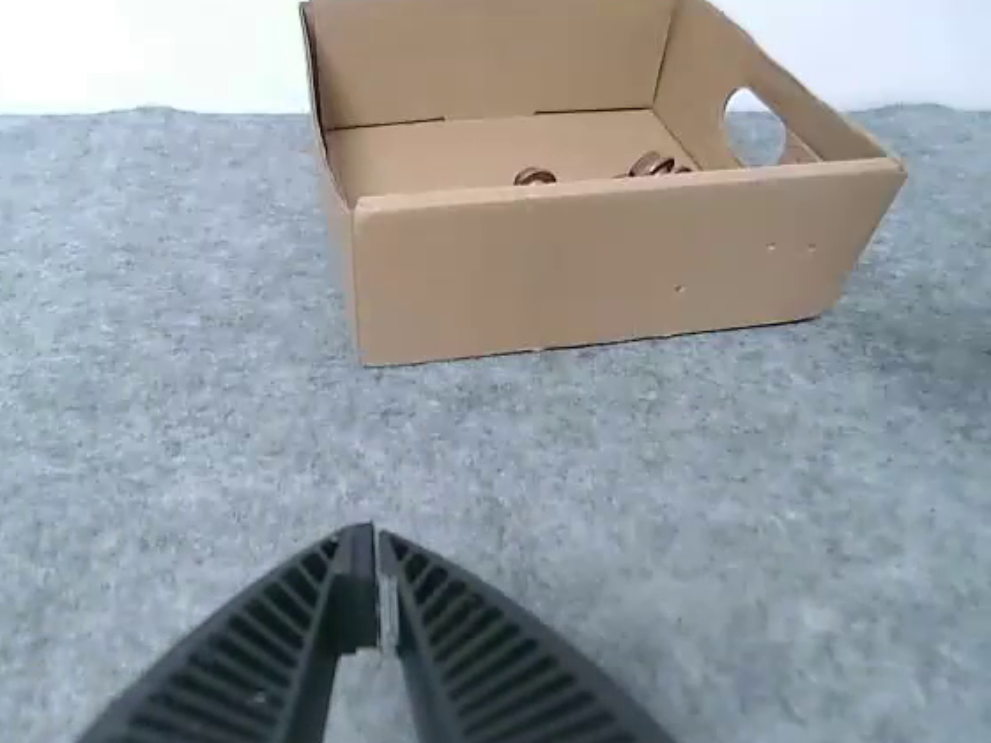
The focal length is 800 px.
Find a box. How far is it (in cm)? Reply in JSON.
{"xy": [570, 271], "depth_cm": 27.4}
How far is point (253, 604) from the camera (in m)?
0.108
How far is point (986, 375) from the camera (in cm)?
30.0
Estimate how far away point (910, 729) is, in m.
0.205
